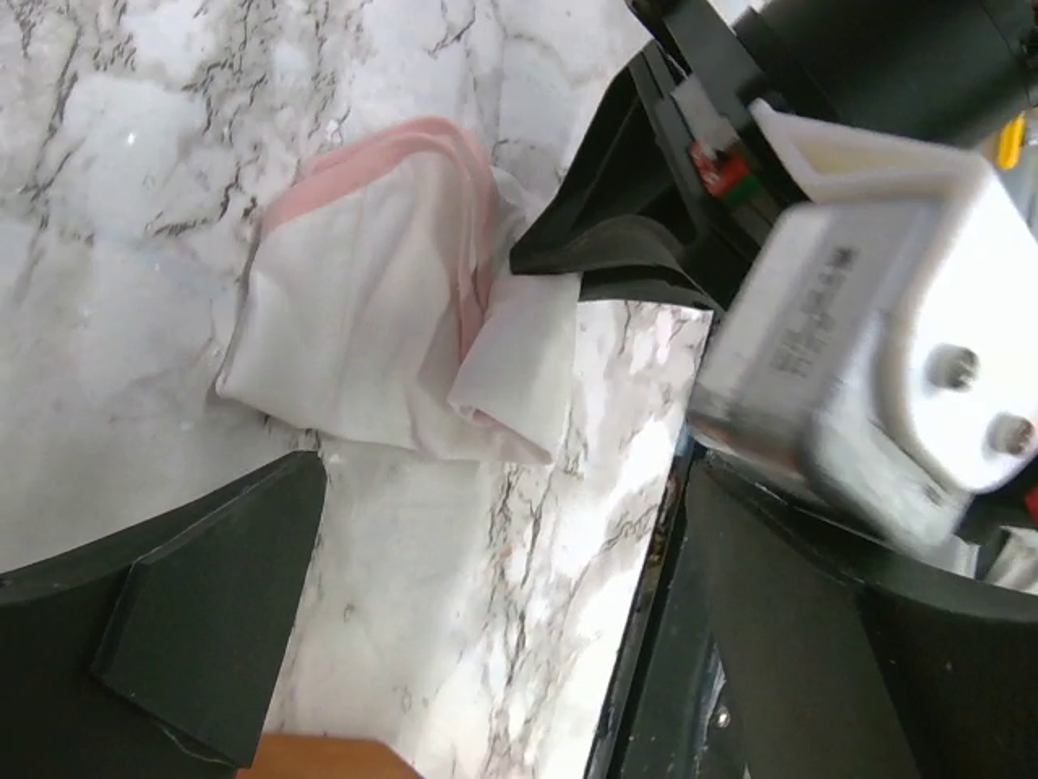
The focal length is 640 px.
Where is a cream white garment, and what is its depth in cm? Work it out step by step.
Location: (391, 331)
Endpoints: (381, 443), (457, 126)
Size in the image = √((457 - 381)² + (443 - 126)²) = 326 px
Actual size ≈ 11.5 cm
Depth = focal length · actual size / size in the image = 640 · 11.5 / 326 = 22.6 cm
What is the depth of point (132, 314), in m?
0.163
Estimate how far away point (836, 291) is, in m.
0.084
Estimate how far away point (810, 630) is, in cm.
8.3
